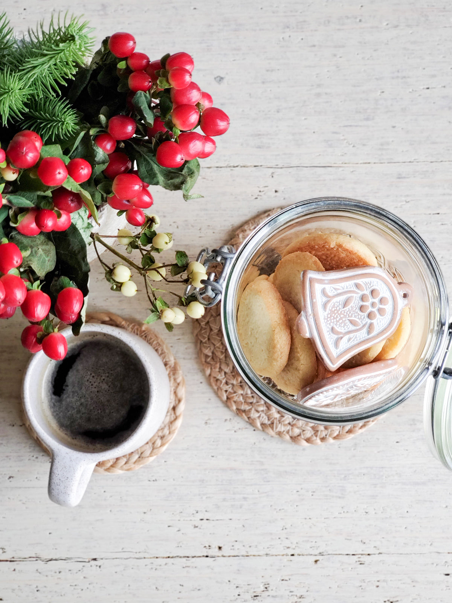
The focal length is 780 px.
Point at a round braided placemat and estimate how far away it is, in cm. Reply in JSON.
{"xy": [242, 392], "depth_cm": 54.2}
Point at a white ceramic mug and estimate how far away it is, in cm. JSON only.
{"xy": [71, 454], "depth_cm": 47.9}
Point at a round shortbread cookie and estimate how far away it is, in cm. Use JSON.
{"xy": [263, 328], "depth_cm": 45.7}
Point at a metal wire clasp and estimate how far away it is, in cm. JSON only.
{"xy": [212, 277], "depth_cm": 46.6}
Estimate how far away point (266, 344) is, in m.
0.459
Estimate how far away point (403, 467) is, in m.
0.556
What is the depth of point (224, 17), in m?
0.552
